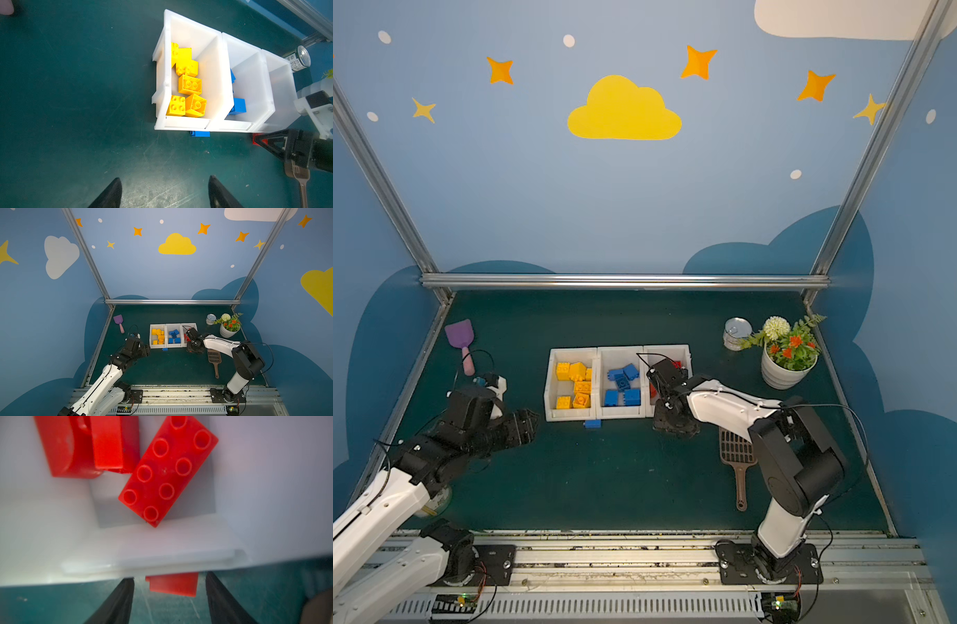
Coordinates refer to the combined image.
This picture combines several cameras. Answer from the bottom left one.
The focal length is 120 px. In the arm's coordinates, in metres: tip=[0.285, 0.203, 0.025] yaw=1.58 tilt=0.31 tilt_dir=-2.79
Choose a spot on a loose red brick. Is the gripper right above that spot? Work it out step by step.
Loose red brick: at (174, 584)
Spot straight below the gripper: (166, 577)
Error right in the picture ~ 0.007 m
Error up in the picture ~ -0.005 m
Picture right, in the arm's axes = (cos(yaw), sin(yaw)) = (cos(1.58), sin(1.58)) = (-0.009, 1.000)
Picture up, in the arm's axes = (-sin(yaw), cos(yaw)) = (-1.000, -0.009)
Move = error right * picture right + error up * picture up = 0.007 * (-0.009, 1.000) + (-0.005) * (-1.000, -0.009) = (0.005, 0.007) m
Target = tip + move = (0.285, 0.203) + (0.005, 0.007) = (0.290, 0.210) m
Length of the move = sqrt(0.005**2 + 0.007**2) = 0.009 m
Lined up (within 0.02 m)? 0.009 < 0.02, so yes
